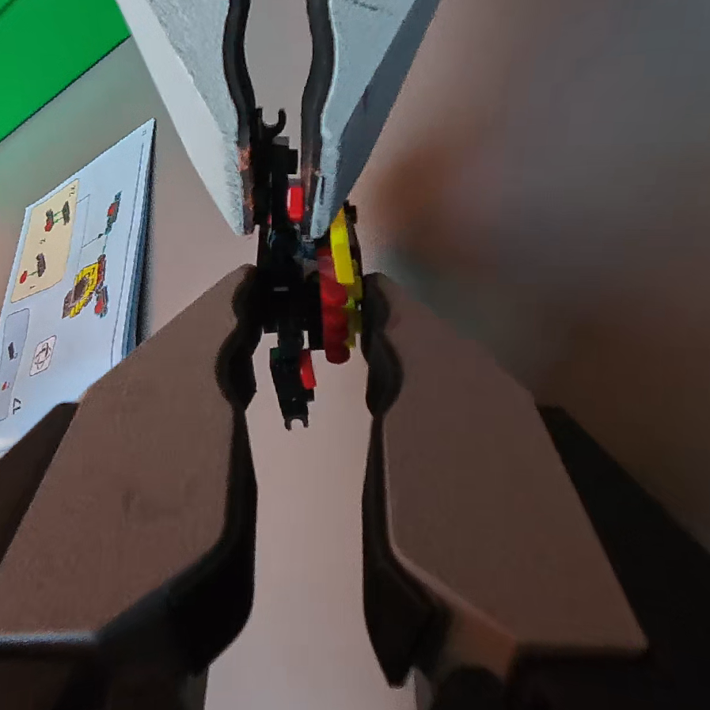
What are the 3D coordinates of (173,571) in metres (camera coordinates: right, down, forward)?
(-0.020, 0.024, 0.070)

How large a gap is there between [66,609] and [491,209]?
0.446ft

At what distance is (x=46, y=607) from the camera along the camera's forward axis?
6.5cm

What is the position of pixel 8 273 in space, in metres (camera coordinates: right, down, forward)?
(-0.183, -0.043, 0.322)

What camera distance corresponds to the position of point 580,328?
0.14 metres

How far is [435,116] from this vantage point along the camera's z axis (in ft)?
0.61

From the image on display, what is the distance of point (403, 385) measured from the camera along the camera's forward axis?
0.10m

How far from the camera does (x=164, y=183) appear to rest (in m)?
0.26

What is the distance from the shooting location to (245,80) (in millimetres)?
111

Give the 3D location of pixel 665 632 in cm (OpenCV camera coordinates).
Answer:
(3.1, 2.8, 6.8)

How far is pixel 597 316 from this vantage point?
0.472 feet

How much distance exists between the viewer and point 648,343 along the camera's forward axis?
0.447ft

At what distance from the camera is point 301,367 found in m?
0.14
